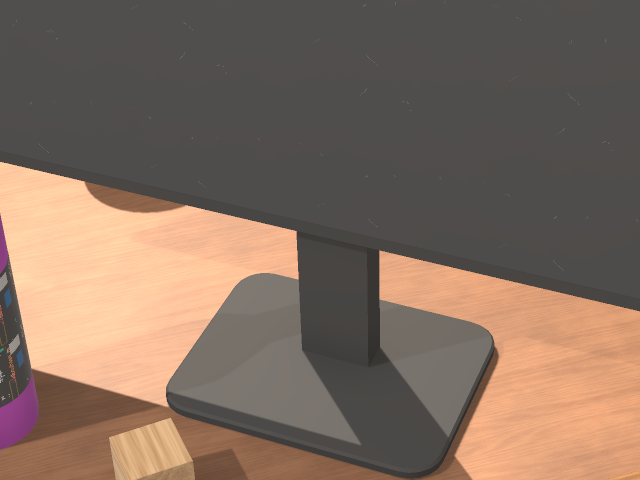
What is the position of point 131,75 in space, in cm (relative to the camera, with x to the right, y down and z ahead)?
(-13.2, -11.5, 105.7)

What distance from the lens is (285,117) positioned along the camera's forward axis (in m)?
1.025

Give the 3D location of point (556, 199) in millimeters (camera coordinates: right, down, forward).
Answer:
(153, -26, 978)

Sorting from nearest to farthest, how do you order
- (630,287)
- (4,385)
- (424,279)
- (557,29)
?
(557,29), (630,287), (4,385), (424,279)

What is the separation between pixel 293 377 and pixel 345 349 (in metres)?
0.045

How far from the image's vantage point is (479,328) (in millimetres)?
1185

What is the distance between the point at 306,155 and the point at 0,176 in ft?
1.457

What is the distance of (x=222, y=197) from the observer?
43.02 inches

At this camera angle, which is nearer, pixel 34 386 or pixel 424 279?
pixel 34 386

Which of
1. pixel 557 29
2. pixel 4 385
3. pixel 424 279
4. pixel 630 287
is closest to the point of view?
pixel 557 29

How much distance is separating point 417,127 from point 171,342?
0.318 metres

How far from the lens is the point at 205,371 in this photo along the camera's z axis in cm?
115.5

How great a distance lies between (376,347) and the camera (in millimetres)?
1163

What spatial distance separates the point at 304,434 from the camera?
1.100 m

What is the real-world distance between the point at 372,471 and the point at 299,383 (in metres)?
0.098

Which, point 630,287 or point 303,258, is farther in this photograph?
point 303,258

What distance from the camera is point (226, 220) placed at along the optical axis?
1319 millimetres

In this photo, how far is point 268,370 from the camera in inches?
45.43

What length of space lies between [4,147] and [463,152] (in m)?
0.373

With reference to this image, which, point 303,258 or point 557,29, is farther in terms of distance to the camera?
point 303,258

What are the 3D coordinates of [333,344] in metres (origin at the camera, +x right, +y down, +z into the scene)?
(0.010, 0.080, 1.153)

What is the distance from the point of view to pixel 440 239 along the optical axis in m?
1.036

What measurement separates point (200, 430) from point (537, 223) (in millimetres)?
304
